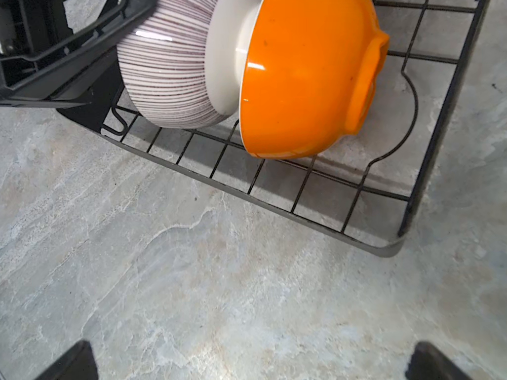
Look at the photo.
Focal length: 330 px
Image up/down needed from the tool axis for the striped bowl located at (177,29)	Up.
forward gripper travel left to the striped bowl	0.113 m.
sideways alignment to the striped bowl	0.040 m to the left.
